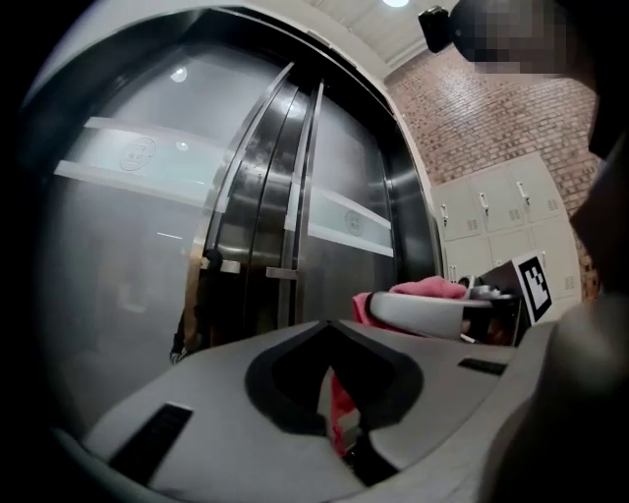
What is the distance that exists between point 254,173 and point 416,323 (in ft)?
1.75

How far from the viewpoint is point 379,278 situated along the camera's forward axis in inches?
30.04

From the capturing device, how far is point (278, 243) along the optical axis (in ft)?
1.46

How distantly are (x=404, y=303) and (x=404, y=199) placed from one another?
3.487ft

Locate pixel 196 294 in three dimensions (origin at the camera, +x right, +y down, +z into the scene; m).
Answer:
(-0.242, 0.088, 0.230)

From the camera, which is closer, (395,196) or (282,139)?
(282,139)

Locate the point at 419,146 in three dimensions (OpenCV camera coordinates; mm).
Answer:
(1228, -1280, 1420)

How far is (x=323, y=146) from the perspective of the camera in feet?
2.25

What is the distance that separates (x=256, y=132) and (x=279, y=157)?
0.453 feet

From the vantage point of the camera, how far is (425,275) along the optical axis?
0.78 m

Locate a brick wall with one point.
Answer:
[463, 117]

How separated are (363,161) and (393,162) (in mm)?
366

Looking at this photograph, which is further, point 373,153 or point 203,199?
point 373,153

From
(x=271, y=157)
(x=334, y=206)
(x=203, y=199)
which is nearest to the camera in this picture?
(x=203, y=199)

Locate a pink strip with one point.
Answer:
[340, 412]

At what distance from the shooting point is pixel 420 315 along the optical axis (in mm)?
101

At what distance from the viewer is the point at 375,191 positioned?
35.64 inches

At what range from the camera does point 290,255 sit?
0.47 metres

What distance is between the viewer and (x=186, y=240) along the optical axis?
0.984 ft
